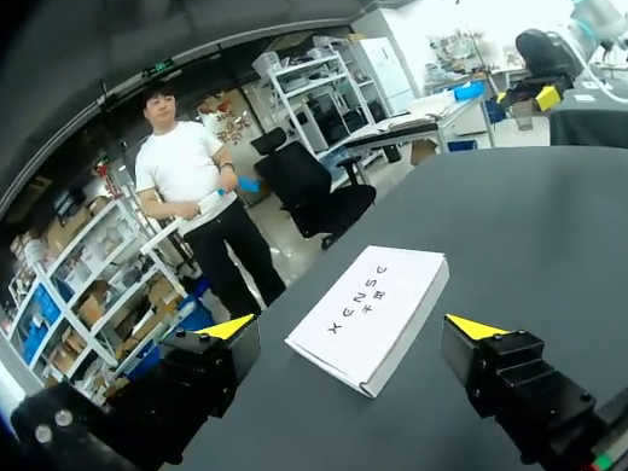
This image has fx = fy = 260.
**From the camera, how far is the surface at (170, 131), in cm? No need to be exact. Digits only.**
101

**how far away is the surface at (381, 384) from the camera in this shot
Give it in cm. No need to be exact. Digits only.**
24

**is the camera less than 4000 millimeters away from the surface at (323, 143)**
Yes.

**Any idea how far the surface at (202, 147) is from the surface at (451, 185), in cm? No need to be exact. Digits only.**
111

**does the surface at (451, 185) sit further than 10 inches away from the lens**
Yes.

